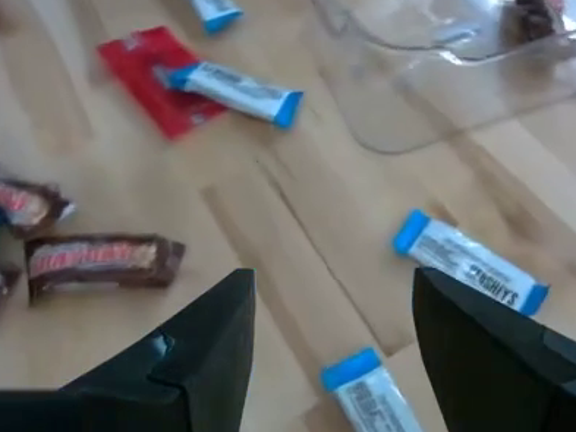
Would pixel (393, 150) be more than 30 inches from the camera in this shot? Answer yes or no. No
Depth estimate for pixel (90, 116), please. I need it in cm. Around 35.8 centimetres.
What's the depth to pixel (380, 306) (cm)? About 28.0 centimetres from the camera.
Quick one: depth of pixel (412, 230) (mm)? Looks like 290 millimetres.
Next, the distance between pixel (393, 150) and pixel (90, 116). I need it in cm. They're about 22.4 centimetres apart.
